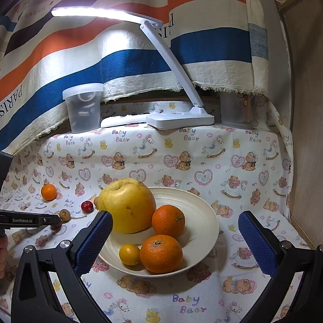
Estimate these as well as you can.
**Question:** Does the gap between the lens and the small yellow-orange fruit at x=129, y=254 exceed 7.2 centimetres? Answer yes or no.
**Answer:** Yes

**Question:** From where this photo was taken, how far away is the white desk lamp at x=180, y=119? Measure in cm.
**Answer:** 26.4

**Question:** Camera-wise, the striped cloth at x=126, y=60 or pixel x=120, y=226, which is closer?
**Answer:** pixel x=120, y=226

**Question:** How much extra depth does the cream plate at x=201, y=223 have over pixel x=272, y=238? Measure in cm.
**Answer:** 16.6

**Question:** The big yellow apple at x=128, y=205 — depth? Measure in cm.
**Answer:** 19.1

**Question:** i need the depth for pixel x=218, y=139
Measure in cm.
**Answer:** 27.1

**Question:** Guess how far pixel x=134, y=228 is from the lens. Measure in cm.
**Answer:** 19.7

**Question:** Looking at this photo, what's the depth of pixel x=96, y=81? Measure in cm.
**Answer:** 32.7

